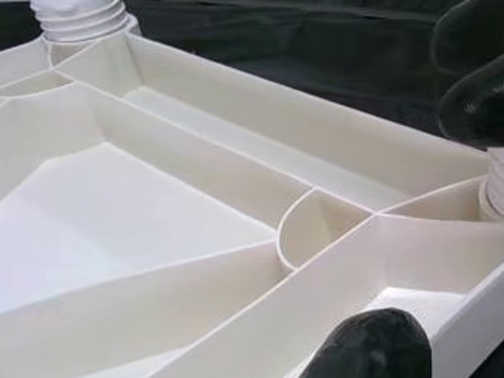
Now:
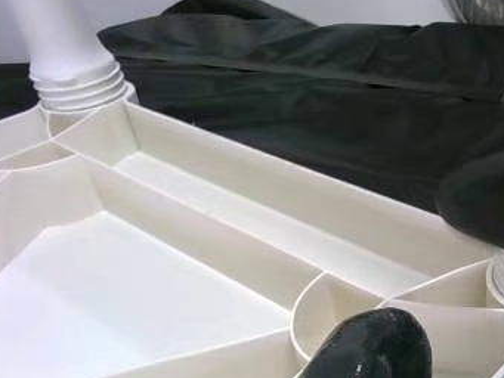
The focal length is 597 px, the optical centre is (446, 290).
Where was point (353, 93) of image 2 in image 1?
[352, 26]
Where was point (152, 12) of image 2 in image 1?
out of view
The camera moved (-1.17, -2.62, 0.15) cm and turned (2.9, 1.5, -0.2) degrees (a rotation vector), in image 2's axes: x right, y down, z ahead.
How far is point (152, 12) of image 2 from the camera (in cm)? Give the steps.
Same point in image 1: out of view, so can't triangulate
Depth by eye ≈ 56.6 cm
